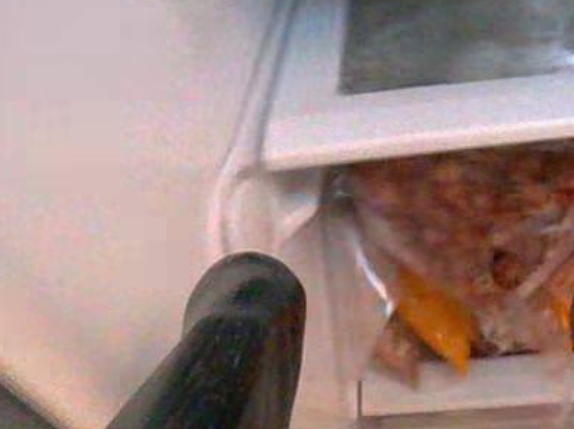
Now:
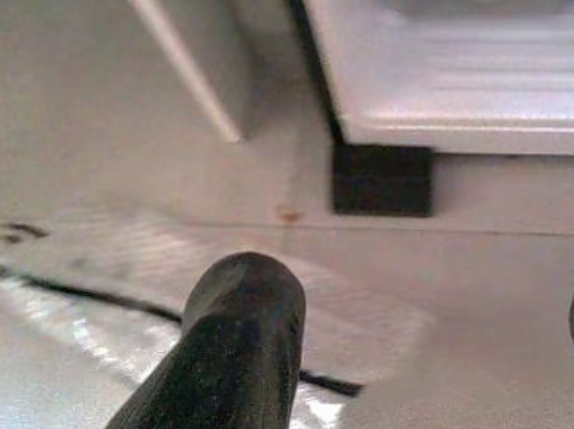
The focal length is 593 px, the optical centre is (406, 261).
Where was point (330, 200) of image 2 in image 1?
out of view
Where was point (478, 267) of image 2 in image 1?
out of view
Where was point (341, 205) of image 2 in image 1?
out of view
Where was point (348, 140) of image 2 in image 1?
out of view
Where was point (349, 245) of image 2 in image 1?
out of view
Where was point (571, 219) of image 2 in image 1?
out of view
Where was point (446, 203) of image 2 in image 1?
out of view
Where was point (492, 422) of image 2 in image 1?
out of view
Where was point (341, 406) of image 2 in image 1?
out of view
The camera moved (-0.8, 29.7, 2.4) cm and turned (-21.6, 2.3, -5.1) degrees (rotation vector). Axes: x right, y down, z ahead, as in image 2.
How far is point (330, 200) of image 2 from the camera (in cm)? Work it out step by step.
Same point in image 1: out of view, so can't triangulate
Depth ≈ 65.0 cm
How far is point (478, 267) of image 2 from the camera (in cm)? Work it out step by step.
Same point in image 1: out of view, so can't triangulate
Depth ≈ 63.3 cm
